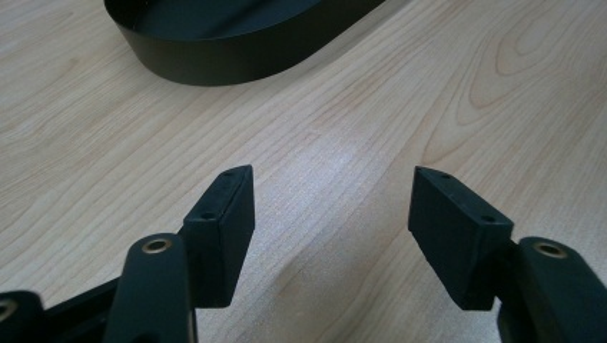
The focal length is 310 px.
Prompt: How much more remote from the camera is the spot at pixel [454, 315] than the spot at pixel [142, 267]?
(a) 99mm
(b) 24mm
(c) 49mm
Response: (c) 49mm

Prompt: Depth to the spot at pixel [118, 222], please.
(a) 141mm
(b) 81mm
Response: (a) 141mm

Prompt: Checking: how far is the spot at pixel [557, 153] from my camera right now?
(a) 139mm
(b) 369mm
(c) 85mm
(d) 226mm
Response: (a) 139mm

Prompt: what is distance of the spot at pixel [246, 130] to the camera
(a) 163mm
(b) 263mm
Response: (a) 163mm

